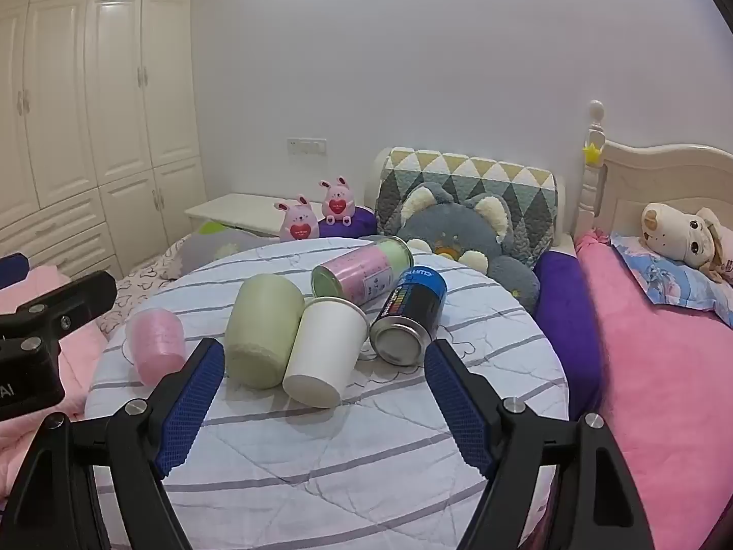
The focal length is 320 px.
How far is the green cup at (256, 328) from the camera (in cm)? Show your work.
Real size ≈ 6.6 cm
Opposite edges: (229, 320), (294, 340)
Apparent size = √((294 − 229)² + (340 − 320)²) = 68 px
Depth = focal length × real size ÷ apparent size = 320 × 6.6 ÷ 68 = 31.1 cm
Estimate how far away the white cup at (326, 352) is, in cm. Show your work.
Real size ≈ 5.7 cm
Opposite edges: (295, 341), (355, 363)
Apparent size = √((355 − 295)² + (363 − 341)²) = 64 px
Depth = focal length × real size ÷ apparent size = 320 × 5.7 ÷ 64 = 28.5 cm
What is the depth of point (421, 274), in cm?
34.4
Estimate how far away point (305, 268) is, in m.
0.494
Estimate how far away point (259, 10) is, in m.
1.272
